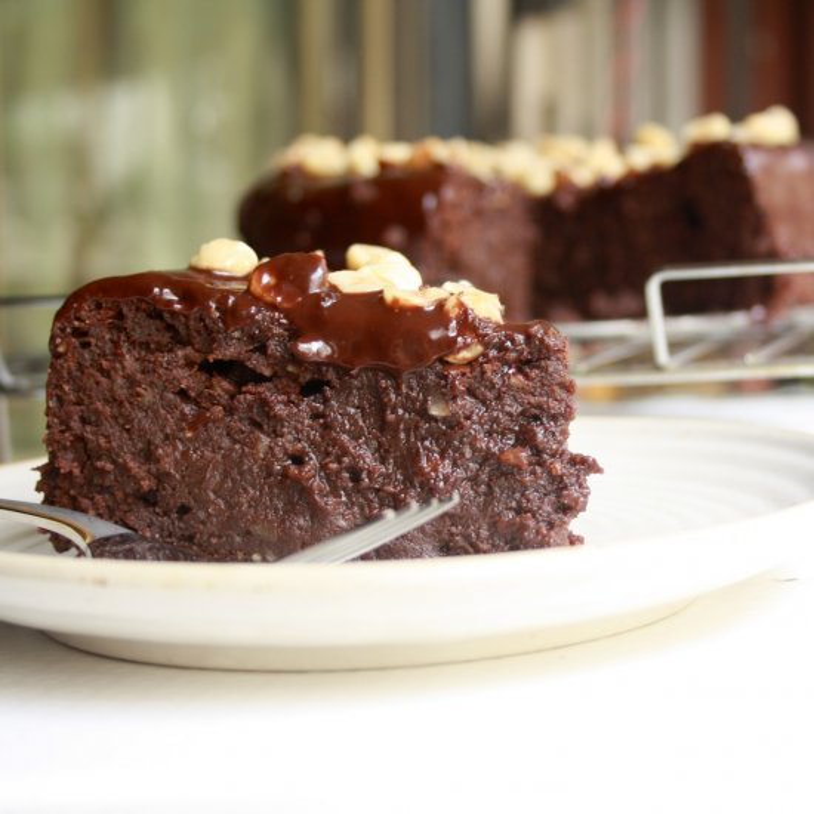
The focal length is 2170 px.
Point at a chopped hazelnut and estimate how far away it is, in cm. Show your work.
Pixel: (225, 256)
Opposite edges: (193, 256), (256, 258)
Size in the image = sqrt((256 - 193)^2 + (258 - 256)^2) = 63 px
Physical size ≈ 1.2 cm
Distance from the camera = focal length * physical size / size in the image = 2170 * 1.2 / 63 = 41.3 cm
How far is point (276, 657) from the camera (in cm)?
34.3
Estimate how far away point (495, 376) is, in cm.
39.5
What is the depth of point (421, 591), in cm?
32.2
